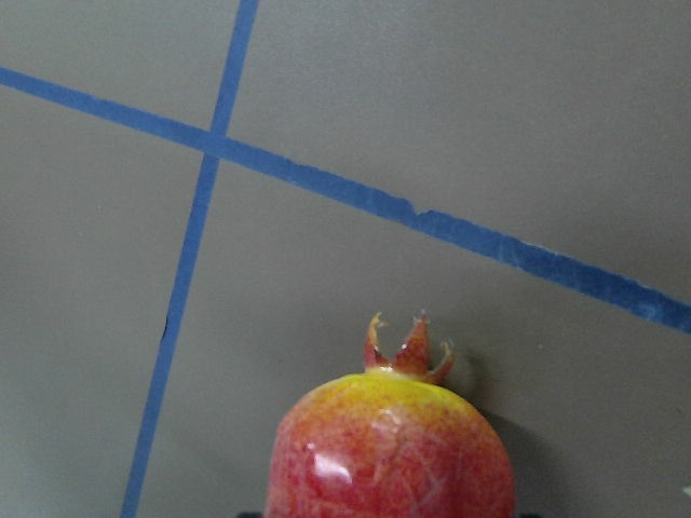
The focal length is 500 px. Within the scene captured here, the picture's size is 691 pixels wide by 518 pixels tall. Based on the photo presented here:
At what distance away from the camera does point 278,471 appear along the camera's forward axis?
5.73 inches

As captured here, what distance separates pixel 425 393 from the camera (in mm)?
150

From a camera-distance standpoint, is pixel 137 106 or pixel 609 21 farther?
pixel 137 106

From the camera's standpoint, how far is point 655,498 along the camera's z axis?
0.514 ft

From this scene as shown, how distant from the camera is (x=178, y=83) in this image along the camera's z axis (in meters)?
0.236

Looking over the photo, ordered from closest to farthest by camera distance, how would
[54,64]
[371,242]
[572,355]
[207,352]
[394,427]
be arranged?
[394,427], [572,355], [371,242], [207,352], [54,64]

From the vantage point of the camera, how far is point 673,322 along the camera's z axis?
0.153 metres

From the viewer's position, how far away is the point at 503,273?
17.5 cm

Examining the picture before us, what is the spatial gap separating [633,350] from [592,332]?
0.013 metres

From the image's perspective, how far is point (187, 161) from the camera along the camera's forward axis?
23.6 centimetres

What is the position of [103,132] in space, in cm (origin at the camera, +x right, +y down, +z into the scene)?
(-12.7, -6.6, 26.0)

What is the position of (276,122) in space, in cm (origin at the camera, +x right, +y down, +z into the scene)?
(-2.9, -5.8, 21.3)

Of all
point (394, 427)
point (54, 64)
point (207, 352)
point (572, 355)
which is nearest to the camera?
point (394, 427)

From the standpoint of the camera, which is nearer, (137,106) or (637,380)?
(637,380)

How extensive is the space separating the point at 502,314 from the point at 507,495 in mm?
58

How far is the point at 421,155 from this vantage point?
0.609 ft

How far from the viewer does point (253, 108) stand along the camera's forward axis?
0.715 feet

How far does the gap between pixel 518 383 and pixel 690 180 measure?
0.275 ft

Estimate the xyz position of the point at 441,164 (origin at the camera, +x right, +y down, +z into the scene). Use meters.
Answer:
(0.035, -0.034, 0.183)

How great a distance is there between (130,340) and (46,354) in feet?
0.237

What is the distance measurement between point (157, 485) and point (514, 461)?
0.602ft

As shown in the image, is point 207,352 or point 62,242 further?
point 62,242

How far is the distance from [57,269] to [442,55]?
0.781 ft
